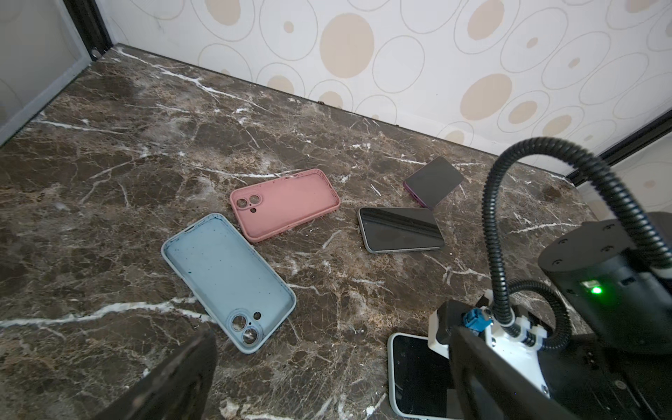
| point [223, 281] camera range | 263 millimeters |
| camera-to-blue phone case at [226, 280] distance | 265 millimeters |
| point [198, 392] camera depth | 84 millimeters |
